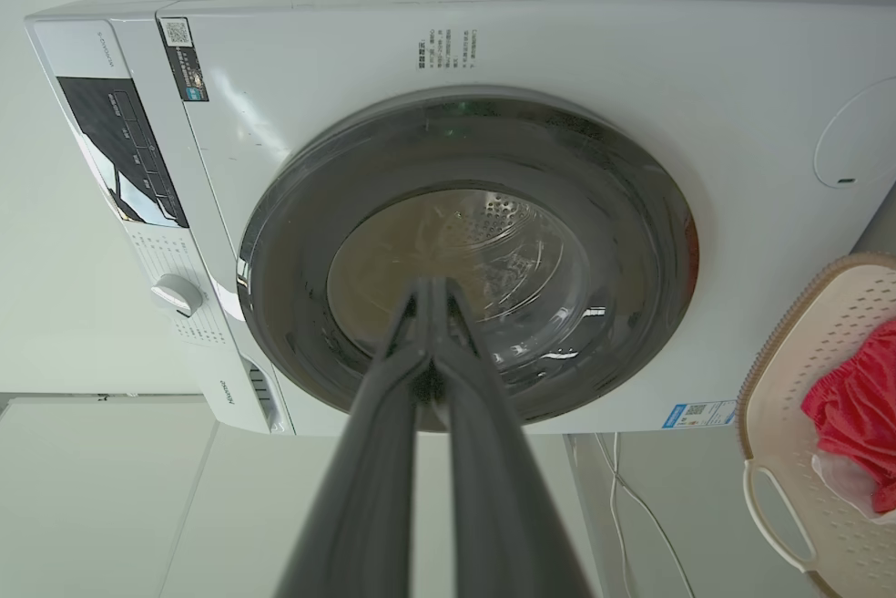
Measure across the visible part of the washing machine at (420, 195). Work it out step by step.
Physical size ~ 82.3 cm
Endpoints: (105, 198), (887, 192)
Size in pixels = sqrt((887 - 105)**2 + (198 - 192)**2) = 782 px
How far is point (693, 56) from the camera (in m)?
0.37
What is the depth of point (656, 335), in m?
0.53
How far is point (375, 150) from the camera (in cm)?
36.7
